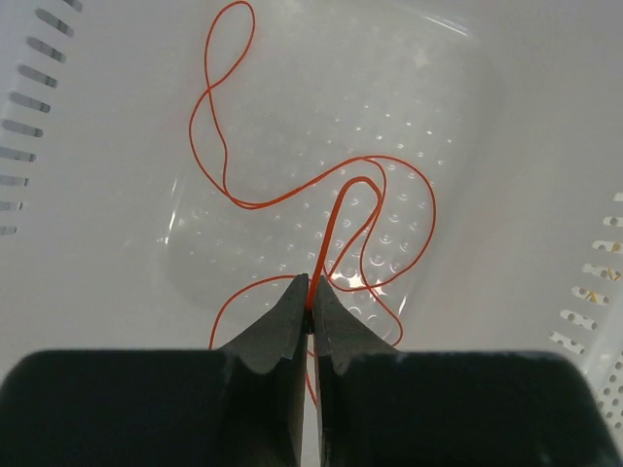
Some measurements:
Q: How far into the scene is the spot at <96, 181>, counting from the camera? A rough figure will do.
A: The range from the camera to the spot at <96, 181> is 230 mm.
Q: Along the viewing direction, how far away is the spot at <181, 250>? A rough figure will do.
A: The camera sees the spot at <181, 250> at a depth of 309 mm.
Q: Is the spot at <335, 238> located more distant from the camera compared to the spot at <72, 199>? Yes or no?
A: yes
